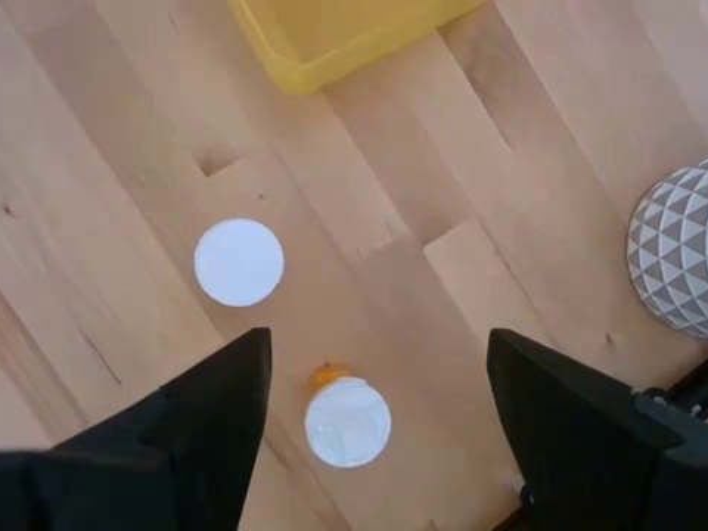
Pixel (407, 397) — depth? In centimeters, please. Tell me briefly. The camera is 31.7 cm from pixel (407, 397).
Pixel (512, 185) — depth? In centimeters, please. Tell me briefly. The camera is 33.5 cm from pixel (512, 185).
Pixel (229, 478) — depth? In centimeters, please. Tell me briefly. The camera is 7.6 cm from pixel (229, 478).
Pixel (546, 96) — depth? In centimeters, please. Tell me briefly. The camera is 34.2 cm from pixel (546, 96).
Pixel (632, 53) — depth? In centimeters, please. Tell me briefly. The camera is 35.5 cm from pixel (632, 53).
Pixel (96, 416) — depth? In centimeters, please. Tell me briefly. The camera is 28.5 cm from pixel (96, 416).
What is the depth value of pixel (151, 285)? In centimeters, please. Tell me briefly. 29.3 cm from the camera.
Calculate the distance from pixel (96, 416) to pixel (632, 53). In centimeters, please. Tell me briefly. Close to 44.6 cm.
